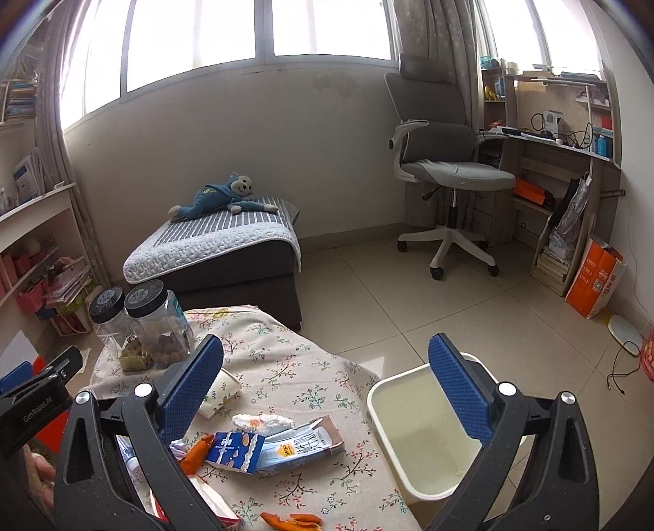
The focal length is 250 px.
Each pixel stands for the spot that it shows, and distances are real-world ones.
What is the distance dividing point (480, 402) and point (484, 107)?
1.946 meters

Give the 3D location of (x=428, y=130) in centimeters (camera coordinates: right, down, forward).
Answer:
(49.2, -66.5, 103.1)

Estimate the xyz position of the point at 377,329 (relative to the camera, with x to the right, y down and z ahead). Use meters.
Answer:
(0.170, 0.212, 0.835)

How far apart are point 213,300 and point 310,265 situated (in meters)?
0.583

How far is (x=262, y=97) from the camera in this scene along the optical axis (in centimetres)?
97.9

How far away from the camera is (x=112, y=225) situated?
100.0cm

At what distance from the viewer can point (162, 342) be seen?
1.306 ft

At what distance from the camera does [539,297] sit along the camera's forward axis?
86.7 centimetres

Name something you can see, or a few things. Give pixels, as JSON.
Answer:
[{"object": "bin", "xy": [413, 482]}]

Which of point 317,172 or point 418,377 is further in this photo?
point 317,172

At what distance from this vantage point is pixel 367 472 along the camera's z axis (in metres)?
0.244

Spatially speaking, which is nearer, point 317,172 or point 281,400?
point 281,400

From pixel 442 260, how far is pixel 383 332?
60.1 centimetres

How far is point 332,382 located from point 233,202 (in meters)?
0.740

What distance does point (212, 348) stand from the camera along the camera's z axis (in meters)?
0.102

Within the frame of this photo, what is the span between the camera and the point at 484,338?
0.736 meters

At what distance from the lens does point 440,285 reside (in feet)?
3.341

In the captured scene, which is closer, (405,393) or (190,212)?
(405,393)
